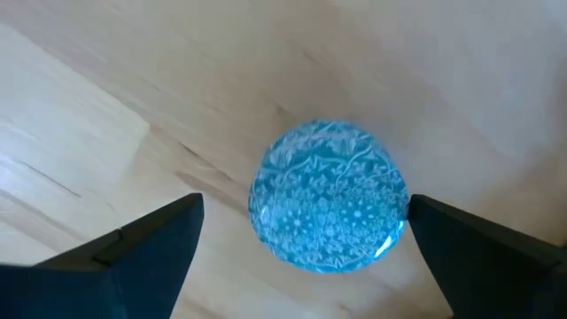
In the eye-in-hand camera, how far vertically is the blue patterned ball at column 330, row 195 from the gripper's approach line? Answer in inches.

Up: 0.3 inches.

